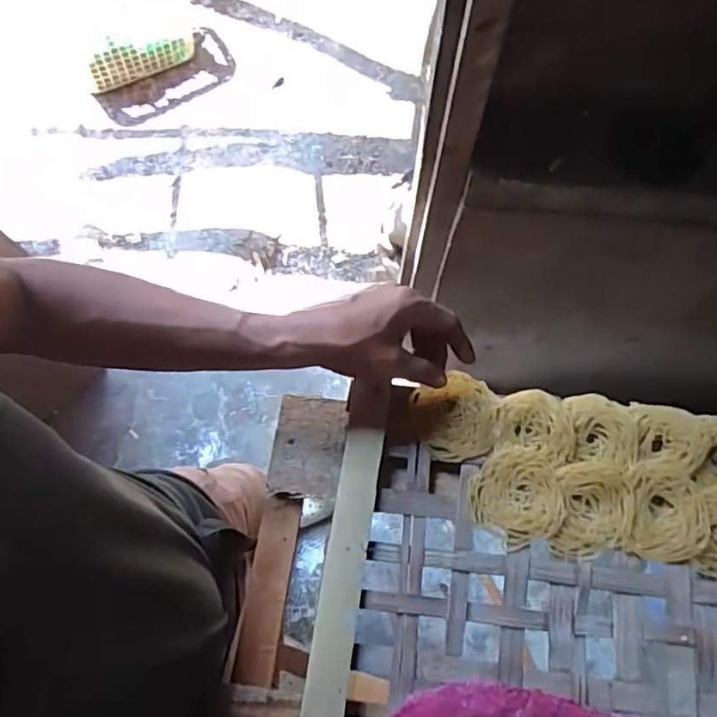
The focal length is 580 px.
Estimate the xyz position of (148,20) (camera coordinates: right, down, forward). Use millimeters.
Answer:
(-559, -901, 1567)

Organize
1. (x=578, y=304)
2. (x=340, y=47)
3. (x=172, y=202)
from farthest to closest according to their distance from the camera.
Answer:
1. (x=340, y=47)
2. (x=172, y=202)
3. (x=578, y=304)

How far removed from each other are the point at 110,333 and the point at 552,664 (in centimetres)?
40.3

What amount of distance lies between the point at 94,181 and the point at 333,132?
0.66 m

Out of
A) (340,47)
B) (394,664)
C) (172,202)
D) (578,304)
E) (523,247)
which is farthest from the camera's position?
(340,47)

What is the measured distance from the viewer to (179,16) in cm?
157.4

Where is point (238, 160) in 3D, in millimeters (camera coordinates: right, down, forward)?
(-322, -534, 1573)

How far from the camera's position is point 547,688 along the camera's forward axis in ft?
1.38

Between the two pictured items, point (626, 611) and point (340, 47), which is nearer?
point (626, 611)

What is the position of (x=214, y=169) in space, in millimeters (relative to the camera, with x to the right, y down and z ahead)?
(-384, -504, 1562)

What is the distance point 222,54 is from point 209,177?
1.474 ft

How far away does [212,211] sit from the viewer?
157.5 centimetres

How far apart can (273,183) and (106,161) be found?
447 millimetres

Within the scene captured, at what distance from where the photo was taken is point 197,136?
1.62 metres

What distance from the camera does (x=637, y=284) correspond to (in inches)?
34.73

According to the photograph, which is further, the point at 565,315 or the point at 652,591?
the point at 565,315

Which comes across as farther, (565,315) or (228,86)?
(228,86)

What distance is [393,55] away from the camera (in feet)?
5.83

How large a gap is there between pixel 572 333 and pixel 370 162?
0.89 meters

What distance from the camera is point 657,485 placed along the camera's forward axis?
460mm

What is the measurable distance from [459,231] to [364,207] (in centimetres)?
89.3

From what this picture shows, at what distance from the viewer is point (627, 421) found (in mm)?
468

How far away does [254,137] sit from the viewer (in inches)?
63.80
